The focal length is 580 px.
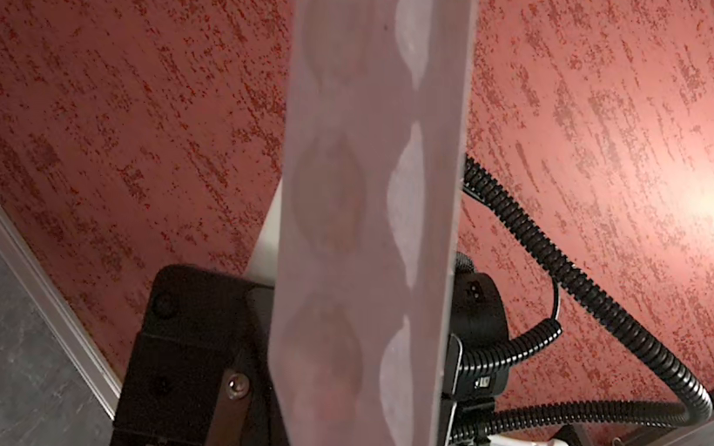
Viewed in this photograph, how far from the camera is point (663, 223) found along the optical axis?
70.1 cm

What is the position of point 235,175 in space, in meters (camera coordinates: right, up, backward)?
(-0.140, 0.055, -0.708)

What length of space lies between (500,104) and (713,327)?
39.9 centimetres

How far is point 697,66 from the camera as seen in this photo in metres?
0.65

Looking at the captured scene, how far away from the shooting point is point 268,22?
656 millimetres

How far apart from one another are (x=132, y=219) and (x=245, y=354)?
0.61 meters

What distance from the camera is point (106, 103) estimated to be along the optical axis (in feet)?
2.27

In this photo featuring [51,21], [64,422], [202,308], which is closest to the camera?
[202,308]

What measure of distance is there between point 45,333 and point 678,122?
28.95 inches

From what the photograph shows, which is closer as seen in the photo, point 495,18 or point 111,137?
point 495,18

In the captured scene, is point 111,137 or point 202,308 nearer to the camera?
point 202,308

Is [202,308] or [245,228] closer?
[202,308]

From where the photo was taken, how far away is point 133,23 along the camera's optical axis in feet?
2.18

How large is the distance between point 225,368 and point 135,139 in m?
0.58

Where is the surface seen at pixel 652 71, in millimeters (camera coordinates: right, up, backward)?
(347, 166, -650)

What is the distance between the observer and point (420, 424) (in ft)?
0.26

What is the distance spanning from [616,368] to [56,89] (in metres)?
0.75

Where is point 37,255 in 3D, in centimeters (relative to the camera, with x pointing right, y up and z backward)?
(-38.1, -3.4, -74.7)

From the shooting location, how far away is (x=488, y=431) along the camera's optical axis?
0.30 metres

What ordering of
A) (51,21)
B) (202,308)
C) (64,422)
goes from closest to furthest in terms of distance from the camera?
(202,308) < (64,422) < (51,21)

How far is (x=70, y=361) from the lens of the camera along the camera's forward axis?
2.154ft

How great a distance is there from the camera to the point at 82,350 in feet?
2.26

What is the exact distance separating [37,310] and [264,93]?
12.51 inches
